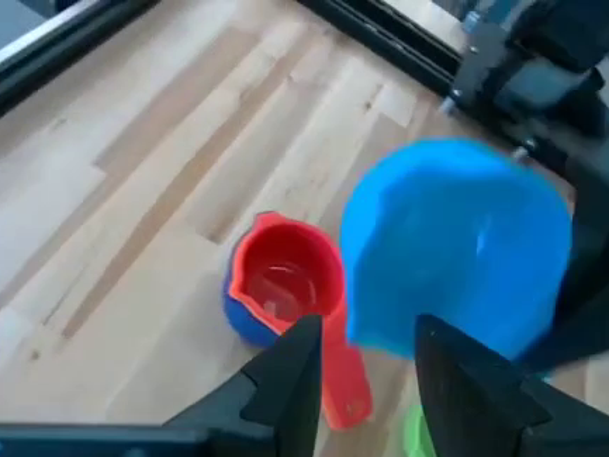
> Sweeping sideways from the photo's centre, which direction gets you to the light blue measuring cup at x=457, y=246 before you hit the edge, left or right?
right
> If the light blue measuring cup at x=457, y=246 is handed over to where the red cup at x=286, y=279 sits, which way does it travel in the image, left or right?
left
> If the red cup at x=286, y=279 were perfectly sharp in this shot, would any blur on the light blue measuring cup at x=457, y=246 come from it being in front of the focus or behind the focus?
in front of the focus
